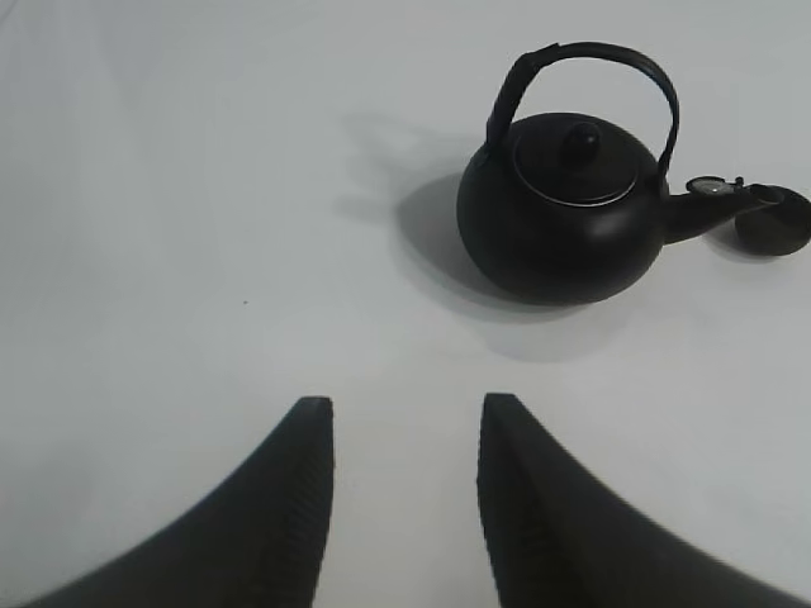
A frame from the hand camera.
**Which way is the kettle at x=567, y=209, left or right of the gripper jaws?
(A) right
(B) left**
A

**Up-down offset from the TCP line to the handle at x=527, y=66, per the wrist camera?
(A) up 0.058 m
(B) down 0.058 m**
A

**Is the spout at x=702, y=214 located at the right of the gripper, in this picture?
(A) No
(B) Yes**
B

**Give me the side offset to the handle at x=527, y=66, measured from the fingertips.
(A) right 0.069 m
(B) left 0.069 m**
A

